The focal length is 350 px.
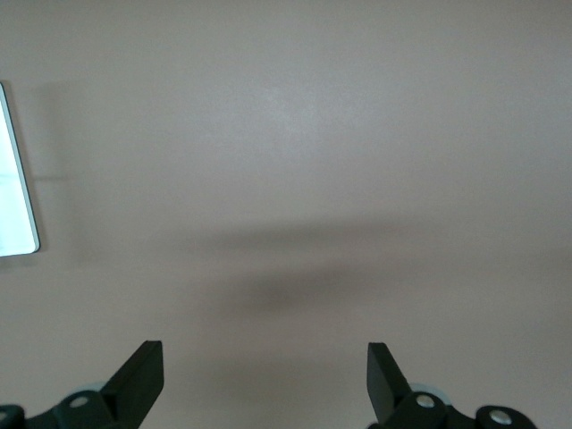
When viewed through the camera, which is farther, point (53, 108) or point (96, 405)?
point (53, 108)

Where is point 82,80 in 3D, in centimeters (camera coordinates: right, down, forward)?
(-27.5, -18.4, 45.9)

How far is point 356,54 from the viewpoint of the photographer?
1.458ft

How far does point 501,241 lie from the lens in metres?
0.48

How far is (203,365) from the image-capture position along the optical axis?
1.709 feet

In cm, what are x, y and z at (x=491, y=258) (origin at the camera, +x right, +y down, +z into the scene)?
(28.5, 5.7, 48.4)

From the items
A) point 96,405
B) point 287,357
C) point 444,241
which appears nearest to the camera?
point 96,405

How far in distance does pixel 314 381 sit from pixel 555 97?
1.682 ft

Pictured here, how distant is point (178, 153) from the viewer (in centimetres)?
47.1

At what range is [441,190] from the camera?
1.542 ft

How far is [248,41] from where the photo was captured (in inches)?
17.53

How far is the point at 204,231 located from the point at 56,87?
0.28 m

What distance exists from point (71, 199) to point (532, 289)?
665 mm

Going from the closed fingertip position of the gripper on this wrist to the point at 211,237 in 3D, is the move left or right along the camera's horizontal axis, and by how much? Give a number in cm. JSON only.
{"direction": "left", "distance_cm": 9.9}

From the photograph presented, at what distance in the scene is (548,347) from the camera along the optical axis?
0.50 meters

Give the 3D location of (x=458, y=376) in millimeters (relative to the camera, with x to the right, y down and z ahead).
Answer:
(253, 237, 514)

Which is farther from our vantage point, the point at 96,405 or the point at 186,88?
the point at 186,88

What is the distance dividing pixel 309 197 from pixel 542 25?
364 millimetres

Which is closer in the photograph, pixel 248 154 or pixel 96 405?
pixel 96 405

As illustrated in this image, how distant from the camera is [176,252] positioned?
19.43 inches

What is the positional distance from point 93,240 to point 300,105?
350 millimetres

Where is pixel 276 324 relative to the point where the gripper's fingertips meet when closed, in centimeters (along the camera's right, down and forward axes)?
(-0.7, 9.4, 34.3)

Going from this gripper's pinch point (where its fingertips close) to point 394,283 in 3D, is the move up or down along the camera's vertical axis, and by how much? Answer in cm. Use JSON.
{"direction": "down", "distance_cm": 3.1}

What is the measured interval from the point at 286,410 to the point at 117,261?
33.9 centimetres

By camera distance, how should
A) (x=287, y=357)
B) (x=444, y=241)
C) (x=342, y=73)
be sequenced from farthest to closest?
(x=287, y=357) > (x=444, y=241) > (x=342, y=73)

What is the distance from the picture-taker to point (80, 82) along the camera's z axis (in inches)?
18.07

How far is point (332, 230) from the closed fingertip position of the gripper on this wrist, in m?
0.33
